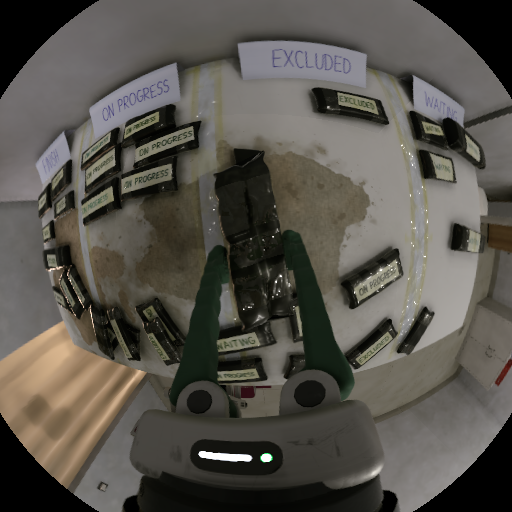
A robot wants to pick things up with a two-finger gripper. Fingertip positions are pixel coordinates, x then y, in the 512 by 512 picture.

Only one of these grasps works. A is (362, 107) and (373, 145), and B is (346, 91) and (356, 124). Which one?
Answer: B

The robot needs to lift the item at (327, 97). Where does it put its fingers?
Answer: [[344, 87], [357, 129]]

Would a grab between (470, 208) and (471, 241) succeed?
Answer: No

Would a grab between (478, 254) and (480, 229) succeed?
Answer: No

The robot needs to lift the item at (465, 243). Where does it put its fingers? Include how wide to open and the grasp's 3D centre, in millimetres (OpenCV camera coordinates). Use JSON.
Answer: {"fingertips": [[465, 256], [468, 225]], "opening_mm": 69, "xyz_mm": [462, -33, 196]}

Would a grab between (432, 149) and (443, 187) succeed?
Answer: Yes

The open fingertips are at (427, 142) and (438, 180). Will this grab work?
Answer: No

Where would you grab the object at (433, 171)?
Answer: [[433, 149], [440, 186]]

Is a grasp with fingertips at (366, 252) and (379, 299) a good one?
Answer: Yes

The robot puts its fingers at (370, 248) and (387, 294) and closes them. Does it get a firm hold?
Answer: Yes

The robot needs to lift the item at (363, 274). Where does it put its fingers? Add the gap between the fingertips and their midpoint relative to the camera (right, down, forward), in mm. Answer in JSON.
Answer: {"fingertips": [[367, 258], [378, 295]], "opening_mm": 67, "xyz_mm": [173, 33, 227]}

